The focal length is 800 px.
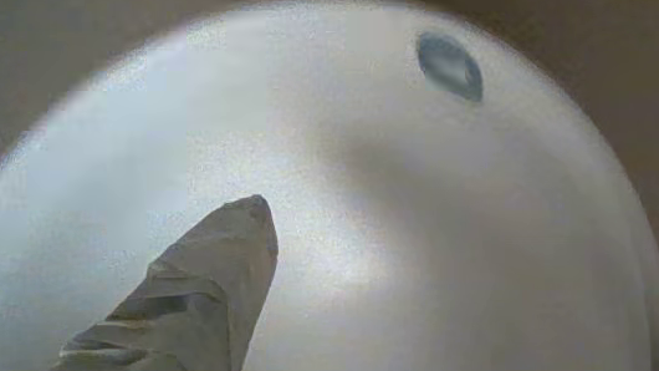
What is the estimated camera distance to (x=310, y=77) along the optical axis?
0.147 meters

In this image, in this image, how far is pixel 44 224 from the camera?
15.3 cm

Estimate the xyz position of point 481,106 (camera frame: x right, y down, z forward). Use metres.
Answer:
(0.025, -0.013, 0.131)

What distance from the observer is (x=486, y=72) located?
12.6 cm

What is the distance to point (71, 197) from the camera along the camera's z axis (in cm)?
15.4

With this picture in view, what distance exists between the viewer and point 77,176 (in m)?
0.154

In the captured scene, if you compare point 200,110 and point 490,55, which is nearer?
point 490,55

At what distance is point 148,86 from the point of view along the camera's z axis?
151mm

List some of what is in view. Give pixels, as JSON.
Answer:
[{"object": "dish", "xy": [405, 336]}]

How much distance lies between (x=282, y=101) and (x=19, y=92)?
5.05 inches

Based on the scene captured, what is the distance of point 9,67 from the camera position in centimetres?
25.8

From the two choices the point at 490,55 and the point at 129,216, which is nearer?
the point at 490,55

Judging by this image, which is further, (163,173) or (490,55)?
(163,173)

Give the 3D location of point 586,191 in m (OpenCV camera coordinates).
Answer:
(0.039, 0.001, 0.118)

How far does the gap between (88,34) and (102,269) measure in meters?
0.112

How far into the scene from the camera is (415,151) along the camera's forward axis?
0.145 m
